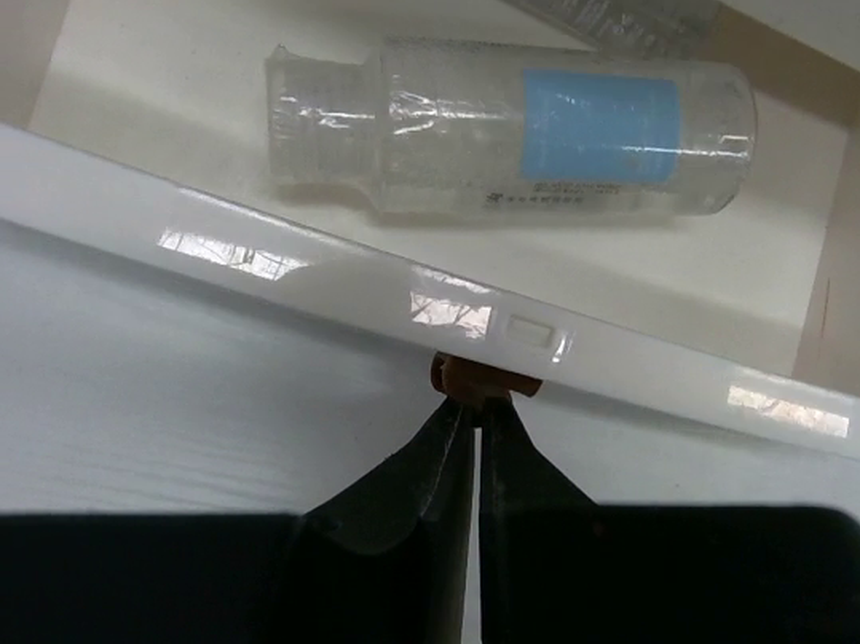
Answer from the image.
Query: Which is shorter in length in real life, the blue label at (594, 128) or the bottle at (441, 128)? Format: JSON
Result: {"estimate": "blue label"}
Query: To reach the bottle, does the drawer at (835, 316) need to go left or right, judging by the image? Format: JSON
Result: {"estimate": "left"}
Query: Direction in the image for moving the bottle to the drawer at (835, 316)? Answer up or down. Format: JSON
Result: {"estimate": "down"}
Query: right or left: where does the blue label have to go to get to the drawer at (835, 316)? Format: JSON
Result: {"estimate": "right"}
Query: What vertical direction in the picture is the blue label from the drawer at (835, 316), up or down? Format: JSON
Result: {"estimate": "up"}
